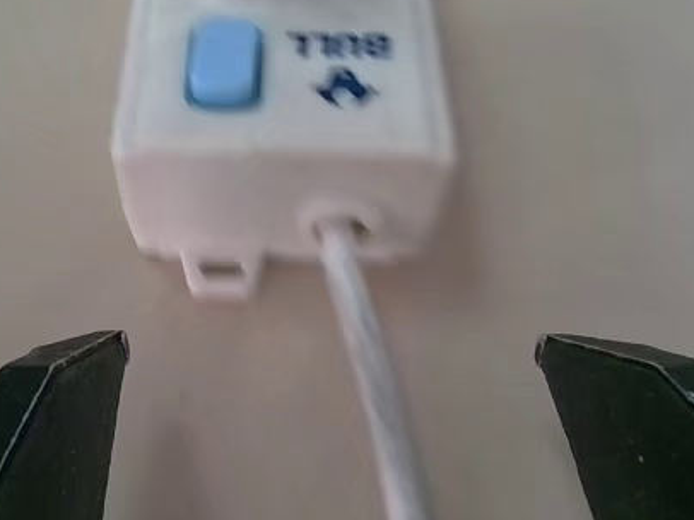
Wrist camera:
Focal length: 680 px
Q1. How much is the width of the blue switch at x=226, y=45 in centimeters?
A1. The physical width of the blue switch at x=226, y=45 comes out to 1.3 centimetres.

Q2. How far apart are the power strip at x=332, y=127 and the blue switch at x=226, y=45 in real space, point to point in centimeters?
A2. Measured point to point, the power strip at x=332, y=127 and the blue switch at x=226, y=45 are 2.5 centimetres apart.

